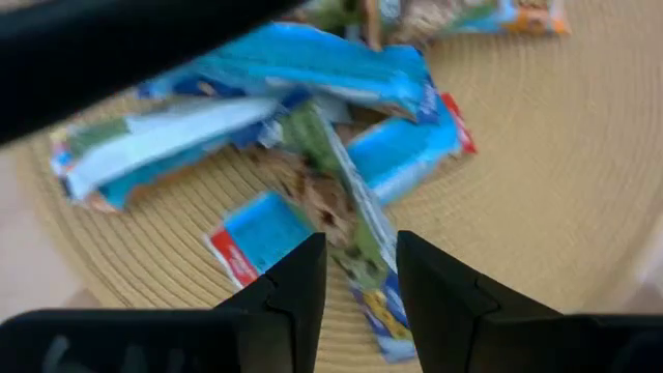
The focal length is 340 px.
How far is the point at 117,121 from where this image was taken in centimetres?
14.3

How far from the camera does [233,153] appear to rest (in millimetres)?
169

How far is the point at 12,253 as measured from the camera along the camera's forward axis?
0.159m

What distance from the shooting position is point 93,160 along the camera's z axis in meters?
0.139

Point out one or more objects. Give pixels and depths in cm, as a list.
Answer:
- bars (311, 155): 13.7 cm

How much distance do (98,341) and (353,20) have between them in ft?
0.469

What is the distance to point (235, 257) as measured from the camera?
0.158 metres

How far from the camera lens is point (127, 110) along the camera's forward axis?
0.538ft

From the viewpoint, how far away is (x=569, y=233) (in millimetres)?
188

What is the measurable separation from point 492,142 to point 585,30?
8.7 cm

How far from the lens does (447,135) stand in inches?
6.32

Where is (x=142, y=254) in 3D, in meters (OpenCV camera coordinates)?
(-0.094, 0.031, 0.163)

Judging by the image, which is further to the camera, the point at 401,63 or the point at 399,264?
the point at 401,63

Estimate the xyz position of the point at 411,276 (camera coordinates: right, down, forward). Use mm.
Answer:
(21, 23, 90)

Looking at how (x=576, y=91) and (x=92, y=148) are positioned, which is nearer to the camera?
(x=92, y=148)

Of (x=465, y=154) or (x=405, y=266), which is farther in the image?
(x=465, y=154)

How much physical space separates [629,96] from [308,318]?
0.230 m
